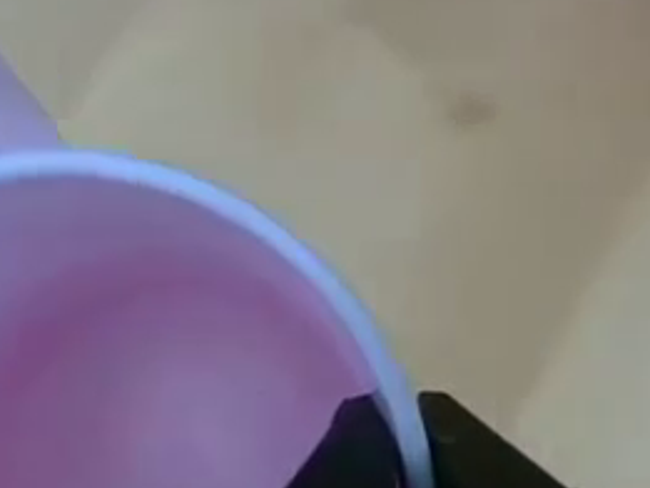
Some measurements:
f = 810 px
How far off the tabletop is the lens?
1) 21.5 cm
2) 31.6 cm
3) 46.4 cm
1
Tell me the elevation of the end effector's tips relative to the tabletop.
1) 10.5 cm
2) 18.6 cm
1
